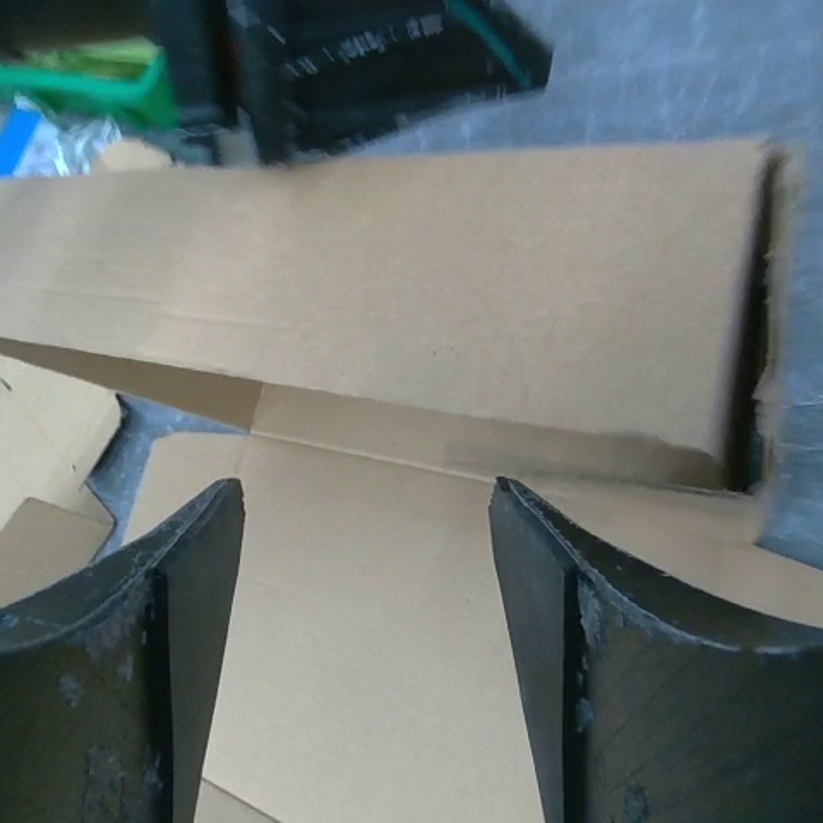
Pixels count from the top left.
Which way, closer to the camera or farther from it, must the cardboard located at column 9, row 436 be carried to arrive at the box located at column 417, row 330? closer
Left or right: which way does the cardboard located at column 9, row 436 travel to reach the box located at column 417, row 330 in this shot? right
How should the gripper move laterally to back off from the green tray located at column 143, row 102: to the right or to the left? right
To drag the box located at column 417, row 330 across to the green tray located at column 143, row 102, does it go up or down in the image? up
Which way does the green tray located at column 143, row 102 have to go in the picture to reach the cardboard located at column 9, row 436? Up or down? down
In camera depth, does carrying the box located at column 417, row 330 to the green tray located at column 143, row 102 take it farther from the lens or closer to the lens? farther
